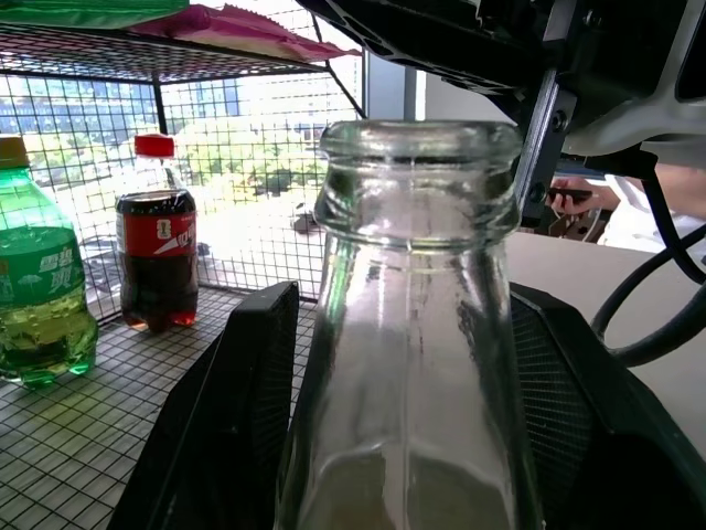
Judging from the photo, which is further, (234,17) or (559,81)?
(234,17)

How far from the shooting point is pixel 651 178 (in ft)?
0.512

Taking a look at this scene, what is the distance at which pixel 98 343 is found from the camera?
0.348 m

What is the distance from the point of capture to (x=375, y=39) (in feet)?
0.340

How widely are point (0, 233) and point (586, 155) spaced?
0.304 m

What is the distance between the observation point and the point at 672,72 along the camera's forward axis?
11.6 cm

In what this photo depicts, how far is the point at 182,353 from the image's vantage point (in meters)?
0.338

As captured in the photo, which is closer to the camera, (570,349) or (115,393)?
(570,349)

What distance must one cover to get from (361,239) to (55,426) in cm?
27.9

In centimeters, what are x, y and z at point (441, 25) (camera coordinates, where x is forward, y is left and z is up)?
(10.5, -2.2, 5.9)

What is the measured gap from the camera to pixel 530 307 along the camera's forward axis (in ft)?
0.251

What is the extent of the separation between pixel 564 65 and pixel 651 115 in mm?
32

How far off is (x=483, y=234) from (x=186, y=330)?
0.350 meters

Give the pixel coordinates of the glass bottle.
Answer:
(414,332)

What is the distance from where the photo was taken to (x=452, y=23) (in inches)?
4.21

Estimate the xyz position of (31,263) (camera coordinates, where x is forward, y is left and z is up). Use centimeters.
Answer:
(26.1, 19.5, 0.2)

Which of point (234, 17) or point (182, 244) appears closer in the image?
point (234, 17)

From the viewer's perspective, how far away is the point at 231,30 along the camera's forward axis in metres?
0.210
